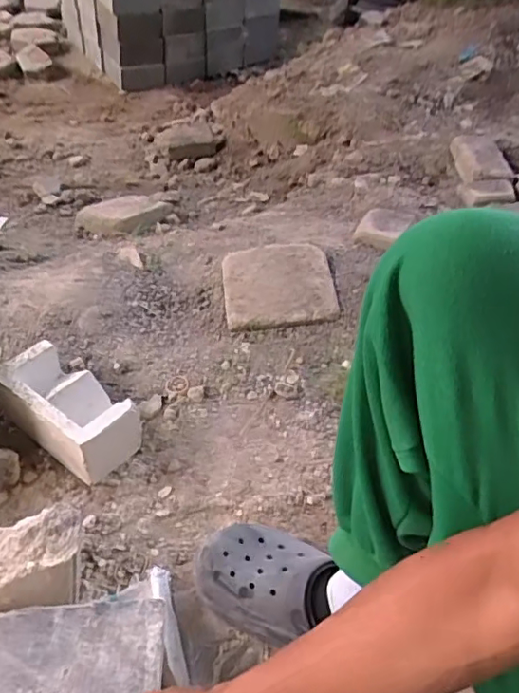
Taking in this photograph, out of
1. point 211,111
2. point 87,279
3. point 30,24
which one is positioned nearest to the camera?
point 87,279

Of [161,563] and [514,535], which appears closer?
[514,535]

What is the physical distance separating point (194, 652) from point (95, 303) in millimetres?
625

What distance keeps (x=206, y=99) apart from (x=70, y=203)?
858 mm

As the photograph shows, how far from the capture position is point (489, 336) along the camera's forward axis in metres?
0.334

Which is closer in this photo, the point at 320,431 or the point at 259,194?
the point at 320,431

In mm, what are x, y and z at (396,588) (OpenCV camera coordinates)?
(90, 159, 364)

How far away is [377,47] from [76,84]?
3.795ft

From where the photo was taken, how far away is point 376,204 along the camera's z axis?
127.8cm

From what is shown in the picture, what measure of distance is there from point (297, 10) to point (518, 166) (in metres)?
1.650

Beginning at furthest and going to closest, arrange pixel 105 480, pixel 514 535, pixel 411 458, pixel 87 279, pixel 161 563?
pixel 87 279, pixel 105 480, pixel 161 563, pixel 411 458, pixel 514 535

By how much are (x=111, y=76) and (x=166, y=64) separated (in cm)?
24.2

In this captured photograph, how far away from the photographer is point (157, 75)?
2.113m

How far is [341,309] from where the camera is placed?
0.970 meters

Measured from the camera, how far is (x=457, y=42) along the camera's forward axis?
6.123ft

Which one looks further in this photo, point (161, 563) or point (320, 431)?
point (320, 431)

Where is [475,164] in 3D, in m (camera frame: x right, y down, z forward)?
(0.511, -0.429, 1.310)

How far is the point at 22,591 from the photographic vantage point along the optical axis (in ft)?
2.027

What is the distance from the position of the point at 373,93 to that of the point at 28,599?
1564 mm

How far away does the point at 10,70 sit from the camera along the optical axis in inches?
82.96

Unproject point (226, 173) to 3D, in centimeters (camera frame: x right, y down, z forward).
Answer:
(-10.4, -54.5, 175.7)

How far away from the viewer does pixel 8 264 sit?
1253mm

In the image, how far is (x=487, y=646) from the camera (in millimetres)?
328
